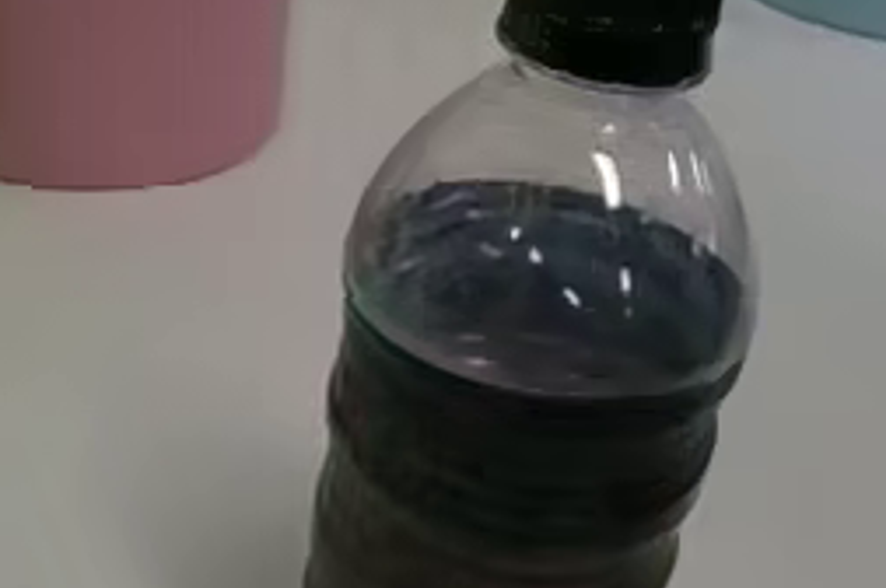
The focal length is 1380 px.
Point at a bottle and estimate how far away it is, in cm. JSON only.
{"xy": [544, 327], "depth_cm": 20.4}
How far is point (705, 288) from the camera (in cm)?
21.1
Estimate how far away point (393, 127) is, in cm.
53.6
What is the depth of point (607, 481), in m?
0.218
